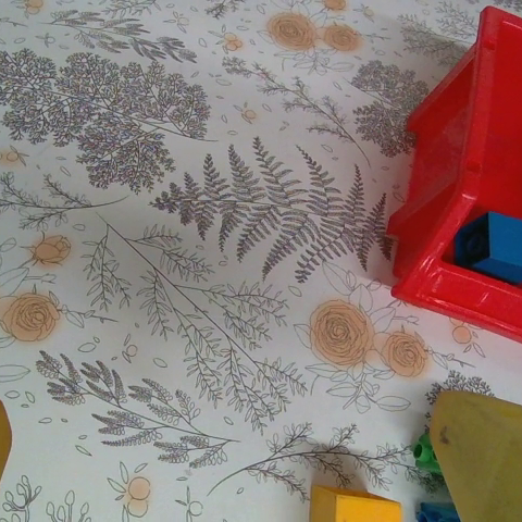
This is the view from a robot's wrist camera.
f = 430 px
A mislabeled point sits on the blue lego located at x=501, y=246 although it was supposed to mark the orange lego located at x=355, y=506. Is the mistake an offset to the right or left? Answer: right
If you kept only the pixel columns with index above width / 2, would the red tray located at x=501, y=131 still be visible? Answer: yes
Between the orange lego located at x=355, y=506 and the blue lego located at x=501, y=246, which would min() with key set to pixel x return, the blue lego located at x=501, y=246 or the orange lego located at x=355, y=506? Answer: the orange lego
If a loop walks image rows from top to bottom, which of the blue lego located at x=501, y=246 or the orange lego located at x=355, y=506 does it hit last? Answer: the orange lego
